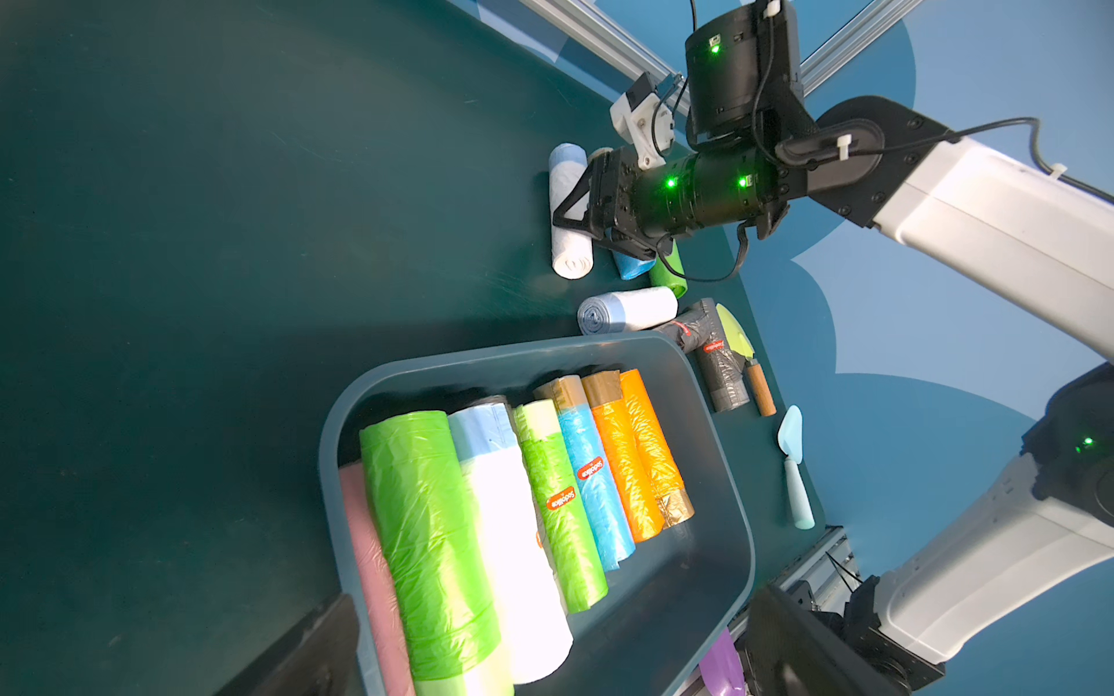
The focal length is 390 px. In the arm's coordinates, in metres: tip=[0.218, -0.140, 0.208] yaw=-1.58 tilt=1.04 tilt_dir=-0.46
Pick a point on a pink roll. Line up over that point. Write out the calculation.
Pink roll: pixel (370, 560)
Going straight down, the gripper lands at: (393, 582)
Offset right in the image ≈ -0.006 m
Offset up in the image ≈ 0.010 m
Image right, in the arm's axes = (cos(yaw), sin(yaw)) = (cos(-1.58), sin(-1.58)) = (-0.009, -1.000)
Image up, in the arm's axes = (-sin(yaw), cos(yaw)) = (1.000, -0.009)
Move = offset right × image right + offset up × image up = -0.006 × (-0.009, -1.000) + 0.010 × (1.000, -0.009) = (0.010, 0.006) m
New position = tip + move = (0.218, -0.140) + (0.010, 0.006) = (0.228, -0.134) m
Distance to move = √(0.010² + 0.006²) = 0.012 m
Lined up to begin with (within 0.02 m)? 0.012 < 0.02, so yes
